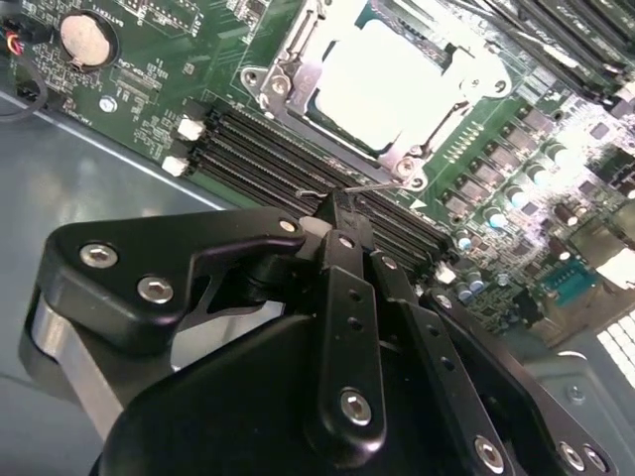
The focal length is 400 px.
Question: Tell me the distance from the viewpoint to pixel (x=557, y=69). Answer in m.
Answer: 0.164 m.

Question: Estimate depth: pixel (x=481, y=277). Answer in m.
Answer: 0.230 m.

Question: What's the depth of pixel (x=547, y=326) in this frame? Answer in m.
Answer: 0.215 m.

